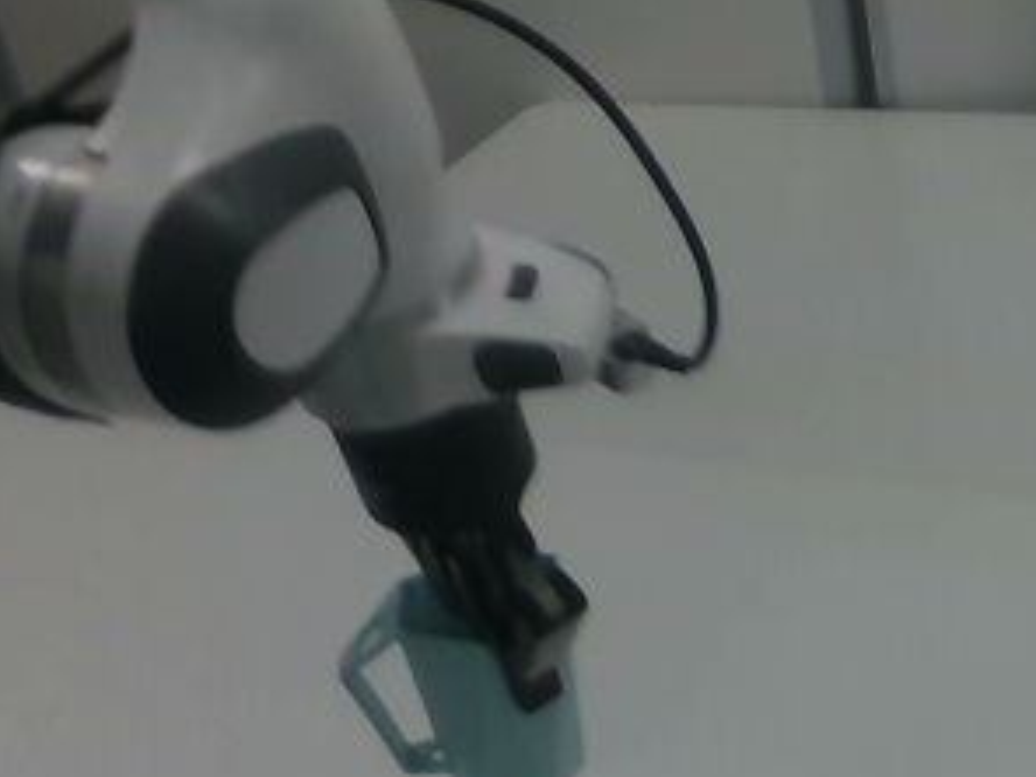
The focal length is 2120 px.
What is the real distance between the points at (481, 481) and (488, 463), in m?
0.007
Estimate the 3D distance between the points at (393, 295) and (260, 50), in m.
0.106
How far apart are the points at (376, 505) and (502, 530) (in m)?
0.051
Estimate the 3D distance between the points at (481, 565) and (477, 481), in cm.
4.6
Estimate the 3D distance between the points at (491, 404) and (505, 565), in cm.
6.9
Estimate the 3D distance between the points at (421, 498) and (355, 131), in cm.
16.1
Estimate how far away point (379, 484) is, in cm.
83.7
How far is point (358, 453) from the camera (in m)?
0.828
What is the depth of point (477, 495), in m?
0.842
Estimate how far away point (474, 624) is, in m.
0.930
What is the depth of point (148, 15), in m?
0.704
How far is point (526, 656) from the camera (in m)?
0.892
